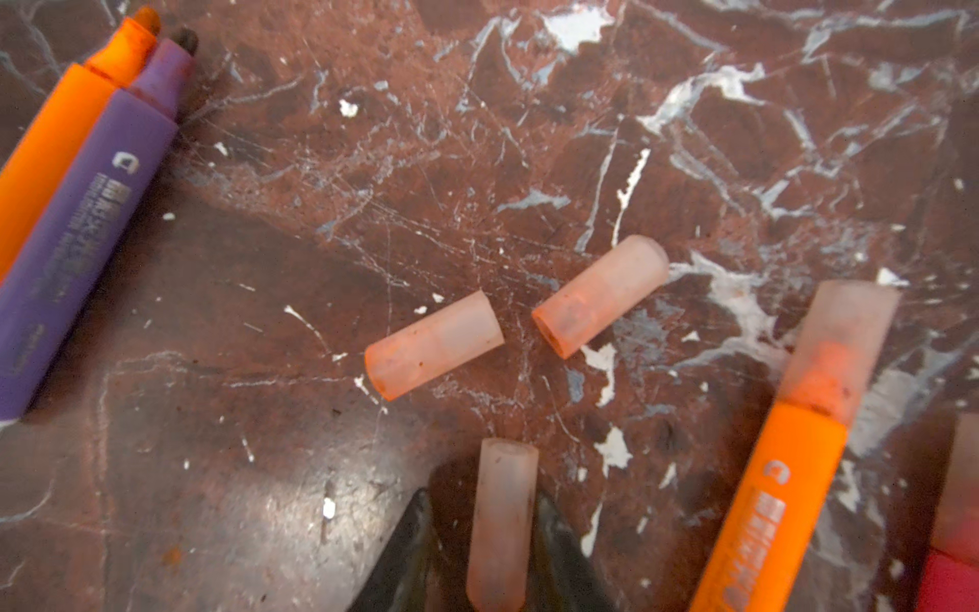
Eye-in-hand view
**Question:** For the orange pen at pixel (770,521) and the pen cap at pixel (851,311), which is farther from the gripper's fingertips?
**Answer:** pen cap

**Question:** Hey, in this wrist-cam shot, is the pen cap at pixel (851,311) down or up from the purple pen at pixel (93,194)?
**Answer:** down

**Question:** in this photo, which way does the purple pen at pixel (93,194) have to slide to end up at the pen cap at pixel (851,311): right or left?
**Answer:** right

